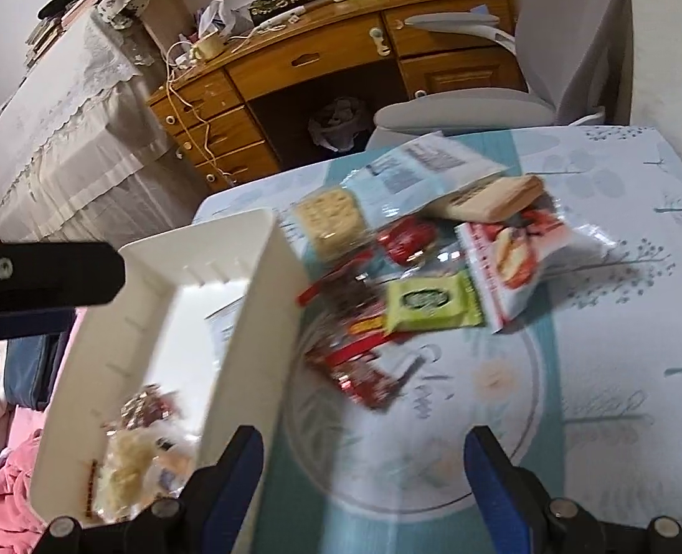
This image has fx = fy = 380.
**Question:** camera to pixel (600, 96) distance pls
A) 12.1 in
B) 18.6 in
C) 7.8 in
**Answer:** B) 18.6 in

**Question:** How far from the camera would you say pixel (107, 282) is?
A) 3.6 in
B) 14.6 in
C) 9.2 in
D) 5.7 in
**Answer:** A) 3.6 in

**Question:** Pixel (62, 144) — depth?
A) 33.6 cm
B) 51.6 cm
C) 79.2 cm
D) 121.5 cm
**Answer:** D) 121.5 cm

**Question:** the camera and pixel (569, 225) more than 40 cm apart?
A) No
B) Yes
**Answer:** A) No

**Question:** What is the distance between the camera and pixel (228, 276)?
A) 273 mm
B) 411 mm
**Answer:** B) 411 mm

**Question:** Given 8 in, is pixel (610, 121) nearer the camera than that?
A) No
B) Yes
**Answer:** A) No

